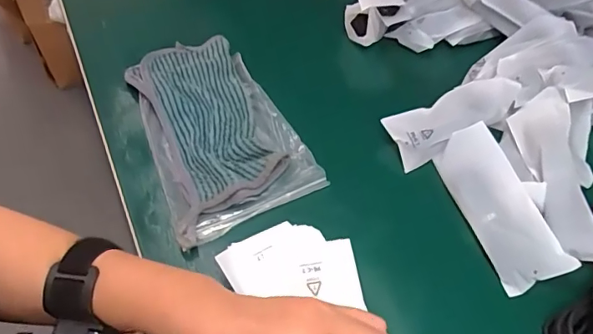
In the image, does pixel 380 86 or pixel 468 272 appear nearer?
pixel 468 272

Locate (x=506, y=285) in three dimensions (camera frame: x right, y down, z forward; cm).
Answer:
(17.9, 10.2, 41.5)

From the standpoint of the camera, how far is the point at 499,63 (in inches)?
20.17

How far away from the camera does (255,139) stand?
1.572ft

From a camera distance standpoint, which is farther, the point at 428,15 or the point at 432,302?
the point at 428,15

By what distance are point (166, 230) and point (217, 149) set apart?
0.094 m

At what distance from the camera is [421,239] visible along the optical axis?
1.446ft

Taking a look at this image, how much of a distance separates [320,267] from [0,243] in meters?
0.228

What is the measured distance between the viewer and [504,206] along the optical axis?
0.429 metres

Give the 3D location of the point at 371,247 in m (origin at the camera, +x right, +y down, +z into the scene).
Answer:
(0.067, 0.073, 0.437)

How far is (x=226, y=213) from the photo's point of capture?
1.455 ft

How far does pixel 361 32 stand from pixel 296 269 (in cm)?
33.5

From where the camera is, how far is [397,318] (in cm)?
41.2

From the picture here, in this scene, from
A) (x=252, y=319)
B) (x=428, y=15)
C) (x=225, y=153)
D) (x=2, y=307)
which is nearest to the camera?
(x=252, y=319)

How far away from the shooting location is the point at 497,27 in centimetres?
58.3

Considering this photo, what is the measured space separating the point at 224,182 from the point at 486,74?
11.62 inches

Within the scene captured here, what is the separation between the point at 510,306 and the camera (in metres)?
0.409

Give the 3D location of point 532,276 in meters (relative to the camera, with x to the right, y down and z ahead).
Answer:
(0.199, 0.093, 0.409)

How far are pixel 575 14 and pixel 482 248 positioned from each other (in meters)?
0.325

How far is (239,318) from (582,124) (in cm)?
40.8

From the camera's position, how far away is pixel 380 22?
0.570 meters

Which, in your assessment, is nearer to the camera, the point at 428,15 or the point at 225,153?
the point at 225,153

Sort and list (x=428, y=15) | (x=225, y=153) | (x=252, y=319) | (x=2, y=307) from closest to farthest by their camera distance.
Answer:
1. (x=252, y=319)
2. (x=2, y=307)
3. (x=225, y=153)
4. (x=428, y=15)
